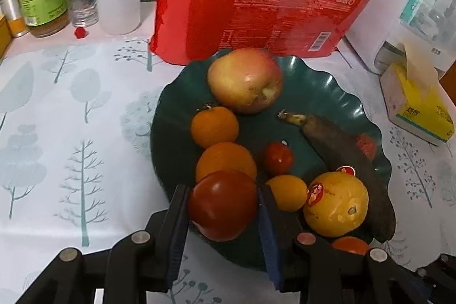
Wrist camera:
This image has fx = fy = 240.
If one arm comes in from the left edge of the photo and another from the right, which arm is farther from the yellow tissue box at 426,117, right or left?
Left
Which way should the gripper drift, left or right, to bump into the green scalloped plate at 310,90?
Right
